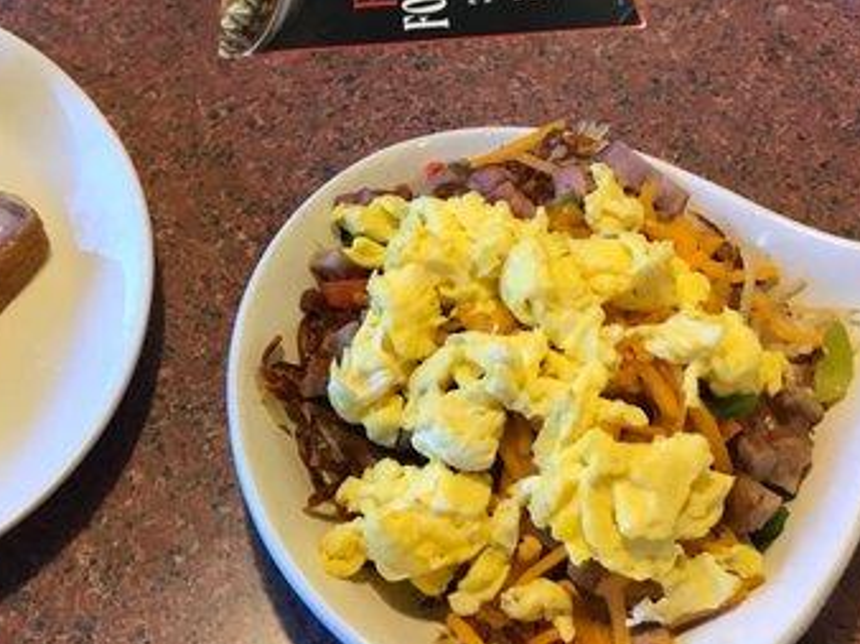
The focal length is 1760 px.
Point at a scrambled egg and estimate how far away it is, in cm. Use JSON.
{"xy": [550, 372], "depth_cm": 52.6}
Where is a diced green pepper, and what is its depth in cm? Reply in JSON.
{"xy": [833, 365], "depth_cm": 55.4}
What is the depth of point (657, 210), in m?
0.578
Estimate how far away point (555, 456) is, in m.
0.513
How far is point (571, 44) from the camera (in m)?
0.705
